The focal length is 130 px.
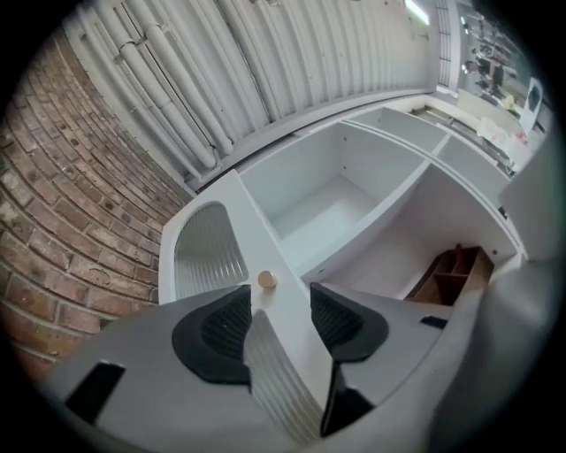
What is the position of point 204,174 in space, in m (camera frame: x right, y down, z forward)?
(-0.539, -0.338, 0.841)

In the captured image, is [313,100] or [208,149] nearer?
[208,149]

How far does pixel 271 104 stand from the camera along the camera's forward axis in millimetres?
1002

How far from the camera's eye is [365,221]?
18.5 centimetres

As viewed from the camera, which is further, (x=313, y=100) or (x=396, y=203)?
(x=313, y=100)

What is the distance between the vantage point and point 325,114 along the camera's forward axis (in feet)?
3.653

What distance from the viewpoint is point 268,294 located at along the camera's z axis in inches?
6.28

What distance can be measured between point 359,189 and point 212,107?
1252 mm

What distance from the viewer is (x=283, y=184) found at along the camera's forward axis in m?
0.459

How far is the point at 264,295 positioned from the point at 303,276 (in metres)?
0.060

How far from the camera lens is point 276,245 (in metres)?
0.194

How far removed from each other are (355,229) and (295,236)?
310mm

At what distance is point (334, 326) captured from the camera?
2.58 inches

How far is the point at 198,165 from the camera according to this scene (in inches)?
31.99

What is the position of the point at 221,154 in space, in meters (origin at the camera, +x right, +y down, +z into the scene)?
(-0.495, -0.570, 0.990)

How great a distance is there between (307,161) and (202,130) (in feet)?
3.355

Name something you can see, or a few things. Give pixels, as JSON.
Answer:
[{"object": "cabinet door", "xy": [209, 252]}]

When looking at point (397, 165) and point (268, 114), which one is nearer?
point (397, 165)
